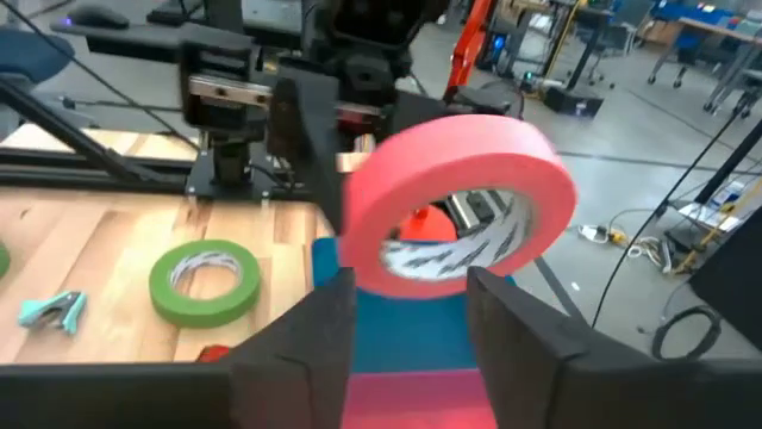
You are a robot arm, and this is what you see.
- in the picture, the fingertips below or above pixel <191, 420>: above
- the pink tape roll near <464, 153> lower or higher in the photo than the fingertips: higher
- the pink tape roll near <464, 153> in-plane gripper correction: 2.4 centimeters right and 2.6 centimeters up
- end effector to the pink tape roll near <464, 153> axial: 5.6 centimeters
